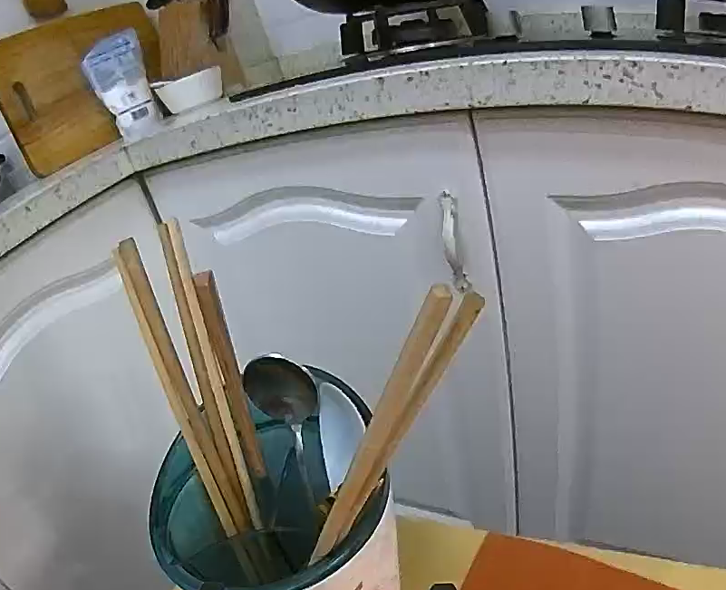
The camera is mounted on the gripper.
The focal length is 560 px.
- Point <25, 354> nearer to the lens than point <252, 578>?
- No.
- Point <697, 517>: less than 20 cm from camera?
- No.
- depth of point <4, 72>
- 76.0 cm.
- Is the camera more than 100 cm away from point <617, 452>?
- No.
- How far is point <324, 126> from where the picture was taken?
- 54.4 cm.
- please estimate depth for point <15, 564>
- 52.3 cm.
